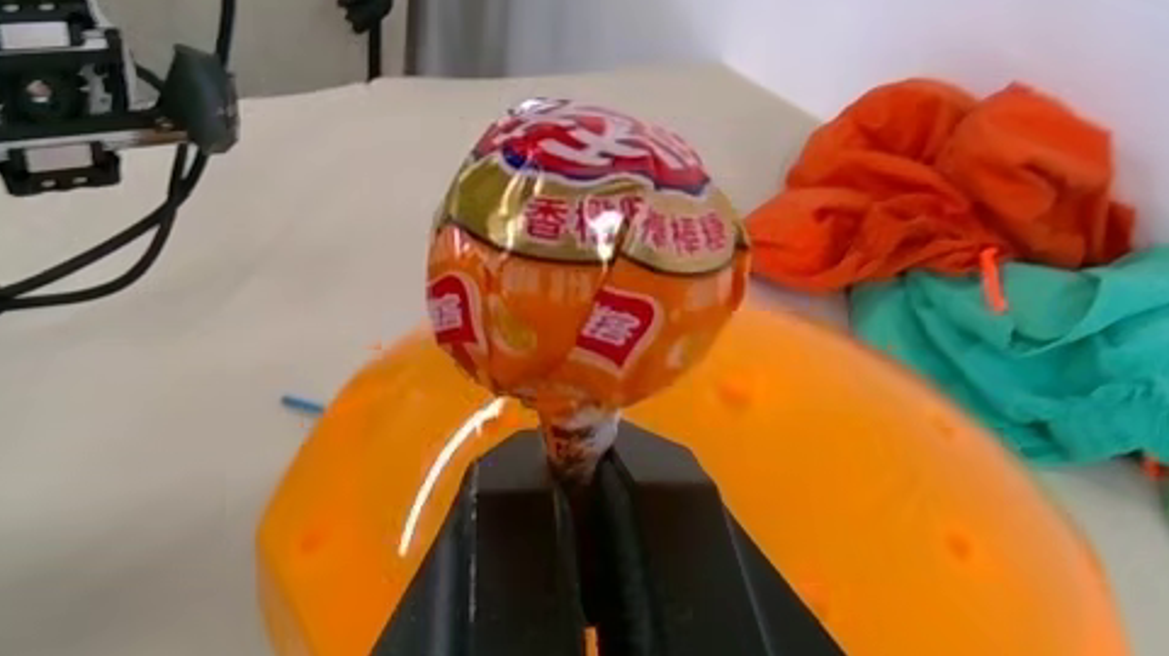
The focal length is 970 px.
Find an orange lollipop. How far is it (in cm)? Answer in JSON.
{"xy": [589, 253], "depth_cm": 7.4}
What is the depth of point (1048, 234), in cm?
62.5
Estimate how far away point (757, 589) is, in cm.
7.1
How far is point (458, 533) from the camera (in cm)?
7.7
